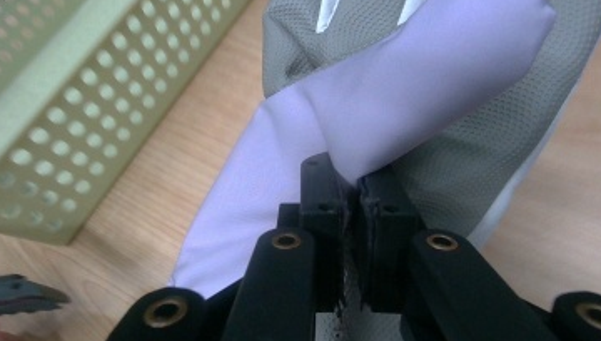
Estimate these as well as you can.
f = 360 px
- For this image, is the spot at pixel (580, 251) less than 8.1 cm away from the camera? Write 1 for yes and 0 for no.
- 0
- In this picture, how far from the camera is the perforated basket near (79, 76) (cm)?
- 21.5 cm.
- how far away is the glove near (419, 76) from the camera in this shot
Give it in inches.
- 2.9 in.
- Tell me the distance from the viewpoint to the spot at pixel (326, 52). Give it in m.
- 0.112 m.
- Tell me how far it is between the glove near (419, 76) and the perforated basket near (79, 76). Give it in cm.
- 21.4 cm.
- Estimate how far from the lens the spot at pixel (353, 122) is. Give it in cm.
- 8.5 cm.
